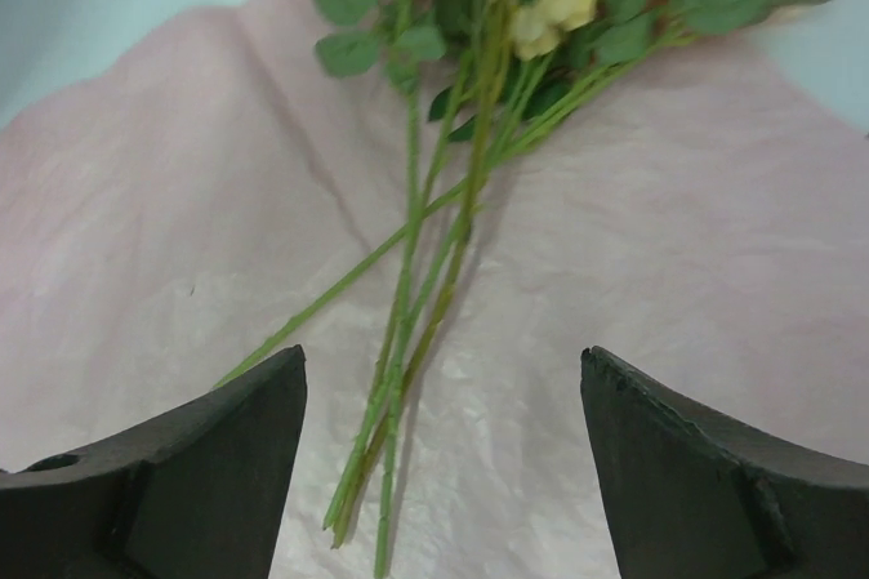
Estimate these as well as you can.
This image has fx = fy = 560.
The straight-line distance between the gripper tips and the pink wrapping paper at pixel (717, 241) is 219 millimeters.
